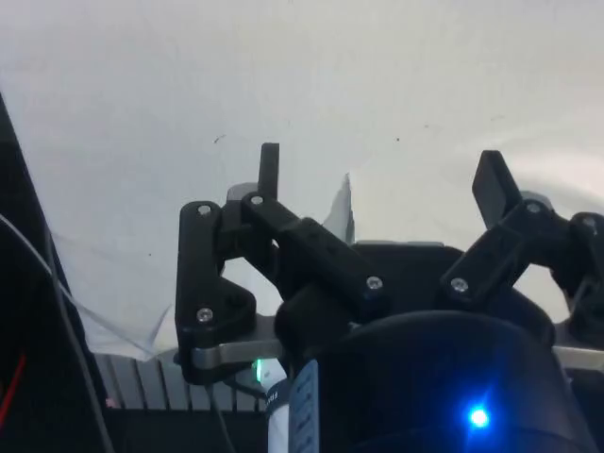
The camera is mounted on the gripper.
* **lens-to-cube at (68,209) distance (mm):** can't see any cube
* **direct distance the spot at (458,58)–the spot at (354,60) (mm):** 102
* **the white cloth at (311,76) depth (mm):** 583
